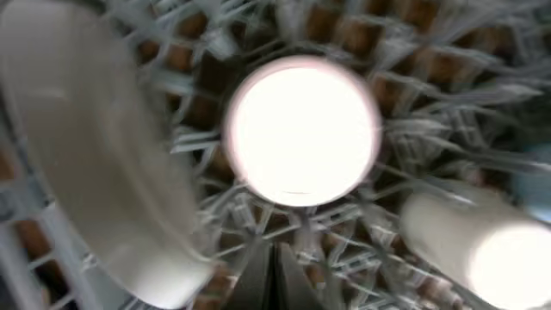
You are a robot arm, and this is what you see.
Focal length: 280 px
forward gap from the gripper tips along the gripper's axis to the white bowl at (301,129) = 11.1 centimetres
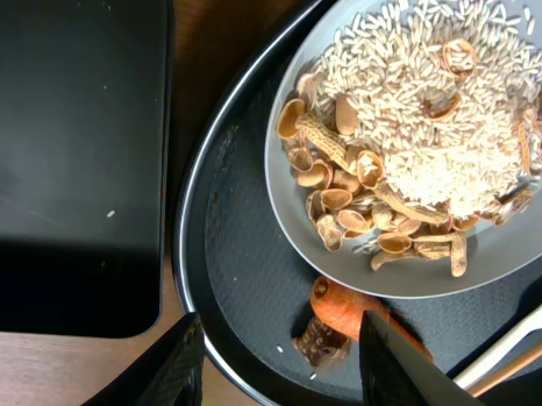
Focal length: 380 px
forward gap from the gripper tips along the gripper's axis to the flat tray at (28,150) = 11.0 centimetres
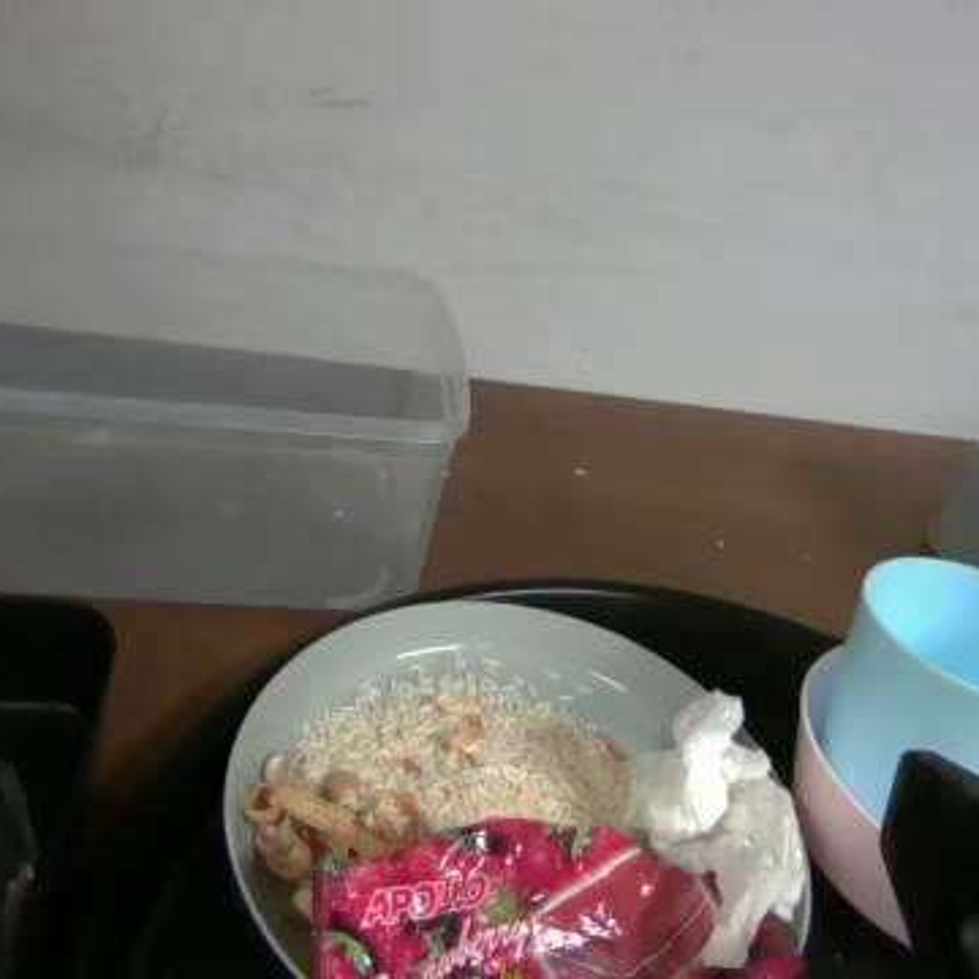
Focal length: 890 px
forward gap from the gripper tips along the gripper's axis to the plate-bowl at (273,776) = 14.8 centimetres
